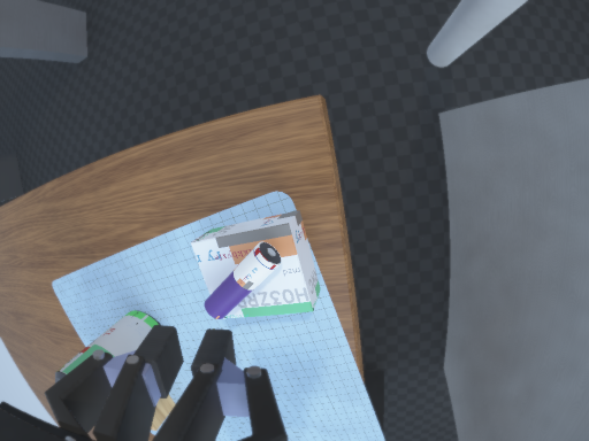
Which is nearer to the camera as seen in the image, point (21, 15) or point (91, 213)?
point (91, 213)

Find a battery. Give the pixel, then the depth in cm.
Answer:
(243,280), 18.1 cm

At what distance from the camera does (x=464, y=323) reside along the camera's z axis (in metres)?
0.82

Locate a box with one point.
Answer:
(283, 284)

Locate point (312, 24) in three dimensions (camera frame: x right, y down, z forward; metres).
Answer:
(0.061, -0.671, 0.880)

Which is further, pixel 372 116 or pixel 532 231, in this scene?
pixel 372 116

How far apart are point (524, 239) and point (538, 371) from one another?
0.23m

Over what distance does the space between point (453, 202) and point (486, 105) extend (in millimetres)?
446

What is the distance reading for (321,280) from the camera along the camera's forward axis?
8.88 inches

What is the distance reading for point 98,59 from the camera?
1.09m

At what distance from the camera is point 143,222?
25.2 centimetres

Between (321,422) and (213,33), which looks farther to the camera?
(213,33)

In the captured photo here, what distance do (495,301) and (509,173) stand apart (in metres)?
0.30

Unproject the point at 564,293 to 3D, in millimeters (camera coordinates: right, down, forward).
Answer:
(364, 99, 283)

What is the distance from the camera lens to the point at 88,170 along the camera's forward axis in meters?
0.25

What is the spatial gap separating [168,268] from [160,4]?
50.29 inches

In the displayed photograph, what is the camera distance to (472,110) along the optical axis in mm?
570

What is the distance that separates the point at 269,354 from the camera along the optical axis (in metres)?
0.26

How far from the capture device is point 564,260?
0.28 metres
